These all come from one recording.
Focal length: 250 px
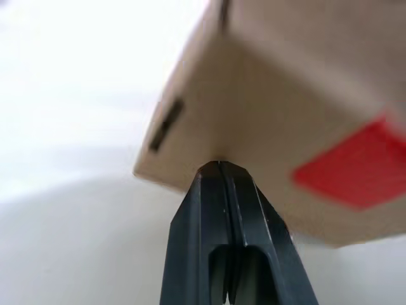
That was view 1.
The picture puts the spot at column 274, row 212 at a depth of 6.6 centimeters.
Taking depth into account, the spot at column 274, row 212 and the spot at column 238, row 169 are 1.8 centimeters apart.
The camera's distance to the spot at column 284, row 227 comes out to 6.3 centimeters.
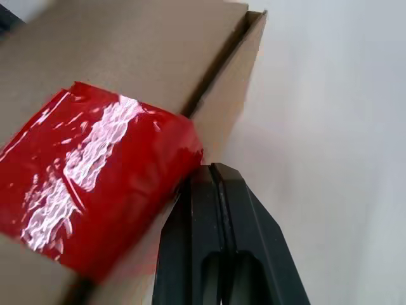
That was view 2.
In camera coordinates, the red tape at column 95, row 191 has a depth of 6.2 centimeters.
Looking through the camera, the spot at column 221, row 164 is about 8.4 centimeters away.
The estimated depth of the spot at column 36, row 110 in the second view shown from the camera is 7.5 centimeters.
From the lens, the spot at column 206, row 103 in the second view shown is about 8.1 centimeters away.
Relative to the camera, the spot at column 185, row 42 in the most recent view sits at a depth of 8.9 centimeters.
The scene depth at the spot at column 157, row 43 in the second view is 8.8 centimeters.
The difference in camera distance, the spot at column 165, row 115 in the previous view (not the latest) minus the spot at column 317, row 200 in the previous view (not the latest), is -2.8 centimeters.
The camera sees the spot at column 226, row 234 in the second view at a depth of 6.0 centimeters.
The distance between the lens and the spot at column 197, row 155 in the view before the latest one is 8.8 centimeters.
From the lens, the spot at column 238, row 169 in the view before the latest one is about 7.7 centimeters away.
